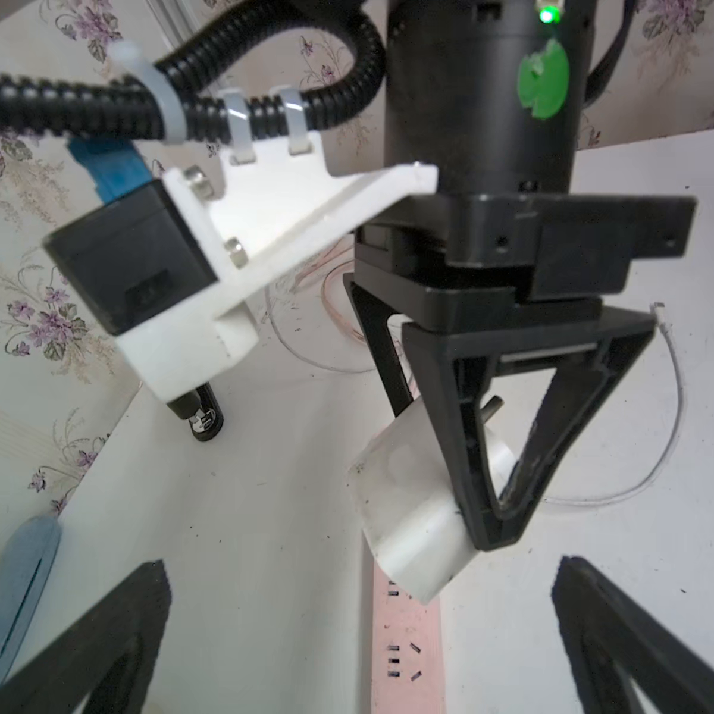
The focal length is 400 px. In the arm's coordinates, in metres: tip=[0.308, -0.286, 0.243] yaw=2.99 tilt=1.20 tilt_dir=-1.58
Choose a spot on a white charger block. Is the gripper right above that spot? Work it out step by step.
White charger block: pixel (411, 525)
Where the gripper would land: (487, 665)
Offset right in the image ~ 0.004 m
Offset up in the image ~ 0.023 m
Image right, in the arm's axes = (cos(yaw), sin(yaw)) = (cos(2.99), sin(2.99)) = (-0.989, 0.151)
Image up, in the arm's axes = (-sin(yaw), cos(yaw)) = (-0.151, -0.989)
Move = offset right * image right + offset up * image up = 0.004 * (-0.989, 0.151) + 0.023 * (-0.151, -0.989) = (-0.007, -0.022) m
Target = tip + move = (0.308, -0.286) + (-0.007, -0.022) = (0.301, -0.308) m
Length of the move = sqrt((-0.007)**2 + (-0.022)**2) = 0.023 m
Lined up (within 0.02 m)? 0.023 >= 0.02, so no
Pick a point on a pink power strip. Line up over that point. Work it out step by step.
Pink power strip: pixel (409, 655)
Where the gripper would land: (487, 665)
Offset right in the image ~ -0.045 m
Offset up in the image ~ 0.004 m
Image right, in the arm's axes = (cos(yaw), sin(yaw)) = (cos(2.99), sin(2.99)) = (-0.989, 0.151)
Image up, in the arm's axes = (-sin(yaw), cos(yaw)) = (-0.151, -0.989)
Move = offset right * image right + offset up * image up = -0.045 * (-0.989, 0.151) + 0.004 * (-0.151, -0.989) = (0.044, -0.011) m
Target = tip + move = (0.308, -0.286) + (0.044, -0.011) = (0.352, -0.297) m
Length of the move = sqrt(0.044**2 + (-0.011)**2) = 0.045 m
Lined up before moving (within 0.02 m)? 0.045 >= 0.02, so no
